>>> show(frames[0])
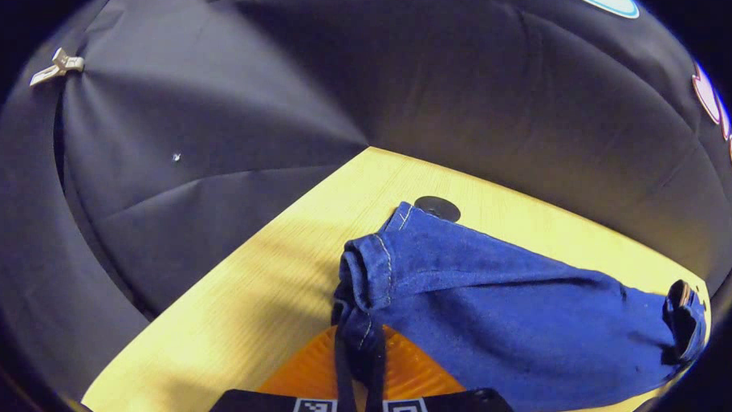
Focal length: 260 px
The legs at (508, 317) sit 15.6 centimetres from the camera.
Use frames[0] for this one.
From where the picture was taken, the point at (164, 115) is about 29.9 centimetres away.
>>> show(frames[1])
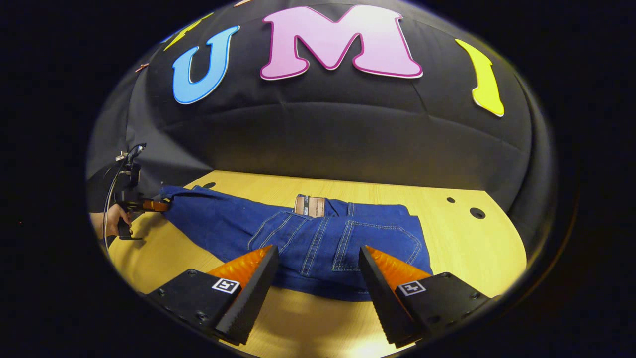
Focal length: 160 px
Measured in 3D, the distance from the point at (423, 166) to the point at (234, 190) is 63.1 centimetres.
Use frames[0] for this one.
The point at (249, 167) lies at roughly 40.1 centimetres from the camera.
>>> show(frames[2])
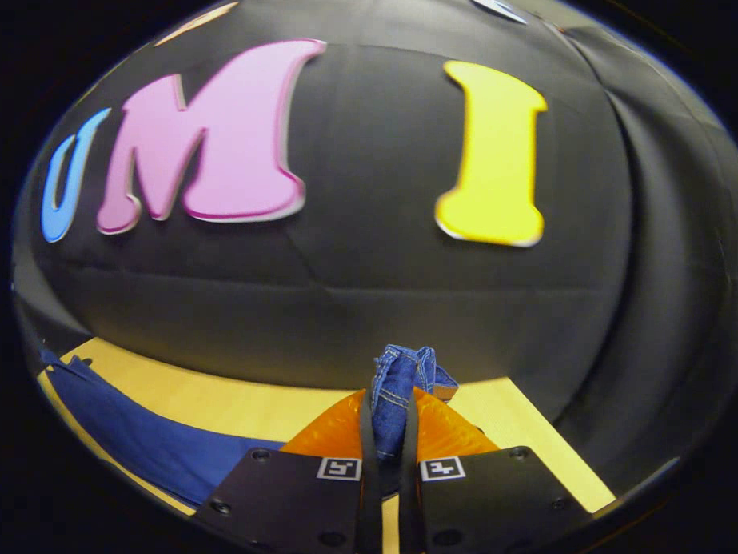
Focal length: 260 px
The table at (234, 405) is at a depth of 34.2 centimetres.
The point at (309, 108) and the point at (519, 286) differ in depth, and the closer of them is the point at (309, 108).
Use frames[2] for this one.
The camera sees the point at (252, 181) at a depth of 24.2 centimetres.
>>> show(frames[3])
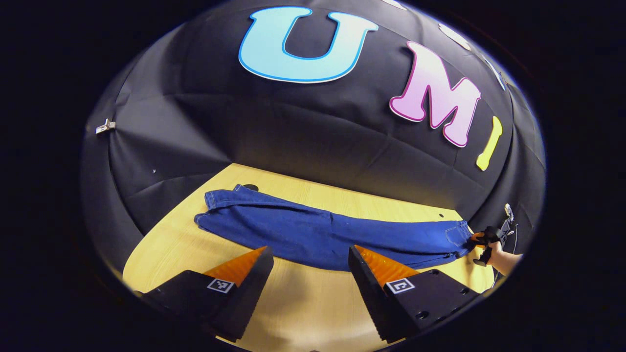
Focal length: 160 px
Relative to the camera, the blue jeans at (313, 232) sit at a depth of 34.0 centimetres.
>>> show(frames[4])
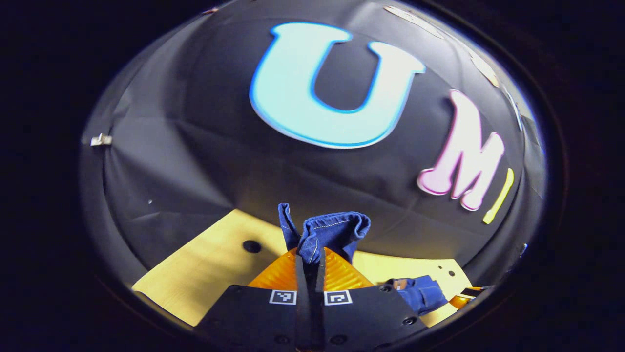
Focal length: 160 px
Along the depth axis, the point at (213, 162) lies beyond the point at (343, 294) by 28.3 centimetres.
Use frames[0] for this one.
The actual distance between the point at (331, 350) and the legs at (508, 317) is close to 13.7 centimetres.
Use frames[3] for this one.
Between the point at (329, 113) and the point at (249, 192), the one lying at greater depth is the point at (249, 192).
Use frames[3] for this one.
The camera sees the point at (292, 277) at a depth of 22.7 centimetres.
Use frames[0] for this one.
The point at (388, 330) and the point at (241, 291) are 12.2 centimetres apart.
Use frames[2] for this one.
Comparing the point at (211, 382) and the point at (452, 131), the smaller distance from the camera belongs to the point at (452, 131).
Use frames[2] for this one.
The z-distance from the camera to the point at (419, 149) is 25.9 centimetres.
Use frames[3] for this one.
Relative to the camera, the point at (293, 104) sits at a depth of 34.1 centimetres.
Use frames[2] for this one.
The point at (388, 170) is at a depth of 26.4 centimetres.
